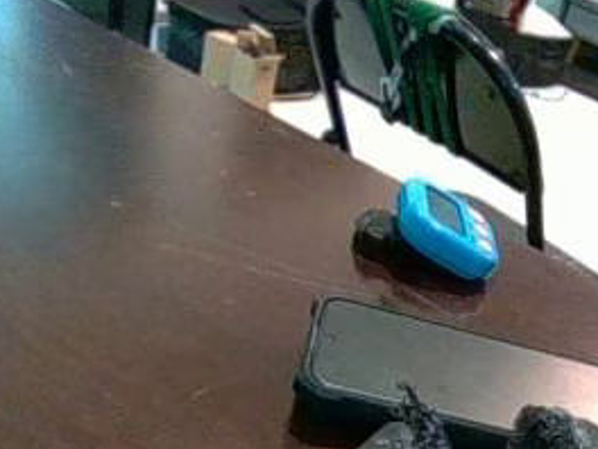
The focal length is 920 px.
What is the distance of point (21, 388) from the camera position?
1.067ft

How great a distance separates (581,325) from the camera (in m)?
0.448

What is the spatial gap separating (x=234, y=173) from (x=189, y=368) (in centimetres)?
20.6

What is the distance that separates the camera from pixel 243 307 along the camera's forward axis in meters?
0.407

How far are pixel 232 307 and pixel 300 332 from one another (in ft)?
0.104

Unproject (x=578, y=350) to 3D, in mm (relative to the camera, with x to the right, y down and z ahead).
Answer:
(133, 59, 426)

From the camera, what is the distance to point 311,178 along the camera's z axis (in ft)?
1.839

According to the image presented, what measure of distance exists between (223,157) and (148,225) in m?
0.113

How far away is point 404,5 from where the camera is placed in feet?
3.291

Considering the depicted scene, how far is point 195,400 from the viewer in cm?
33.7

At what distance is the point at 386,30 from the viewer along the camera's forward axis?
3.404ft

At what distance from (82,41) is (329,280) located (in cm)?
36.0

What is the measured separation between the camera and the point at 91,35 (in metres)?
0.744

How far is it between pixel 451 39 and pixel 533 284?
1.746 ft

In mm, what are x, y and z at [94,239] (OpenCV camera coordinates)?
(-93, 8, 439)

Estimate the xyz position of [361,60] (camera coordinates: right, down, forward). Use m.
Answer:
(0.077, -0.194, 1.143)

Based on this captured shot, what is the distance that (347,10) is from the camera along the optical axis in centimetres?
111.6

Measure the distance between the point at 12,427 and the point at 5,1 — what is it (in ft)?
1.792
